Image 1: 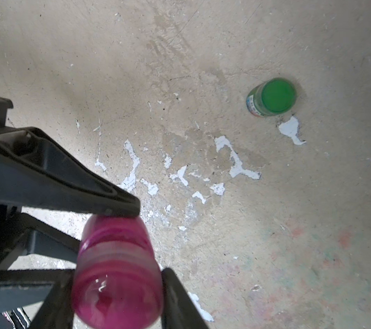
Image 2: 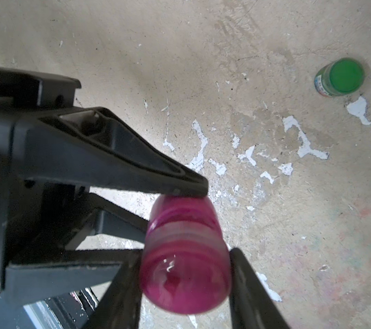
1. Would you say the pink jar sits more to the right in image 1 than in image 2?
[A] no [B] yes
[A] no
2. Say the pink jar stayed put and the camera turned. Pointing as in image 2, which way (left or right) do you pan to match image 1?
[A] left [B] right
[B] right
